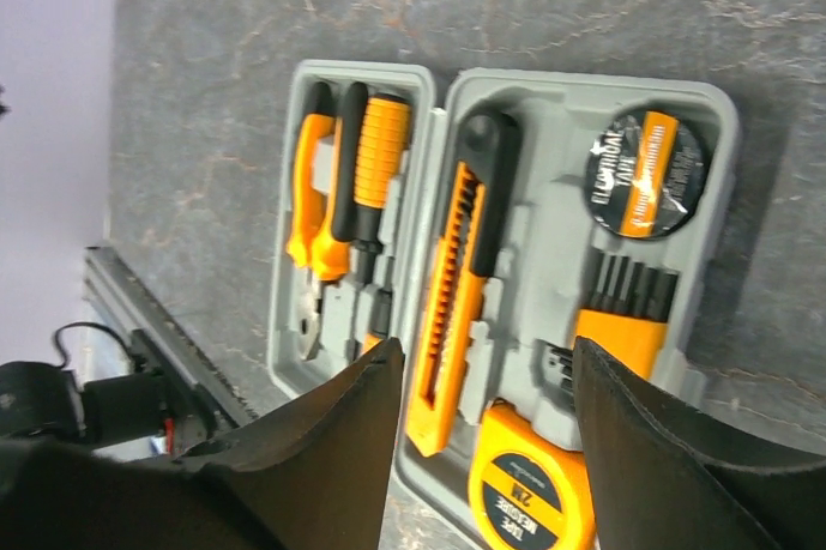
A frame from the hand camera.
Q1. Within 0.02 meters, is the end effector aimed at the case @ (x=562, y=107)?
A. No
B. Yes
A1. A. No

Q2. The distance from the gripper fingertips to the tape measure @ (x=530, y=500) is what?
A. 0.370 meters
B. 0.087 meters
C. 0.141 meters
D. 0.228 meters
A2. B. 0.087 meters

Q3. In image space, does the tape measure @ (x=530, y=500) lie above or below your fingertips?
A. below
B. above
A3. A. below

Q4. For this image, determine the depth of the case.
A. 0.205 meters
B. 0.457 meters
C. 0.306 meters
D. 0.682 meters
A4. A. 0.205 meters

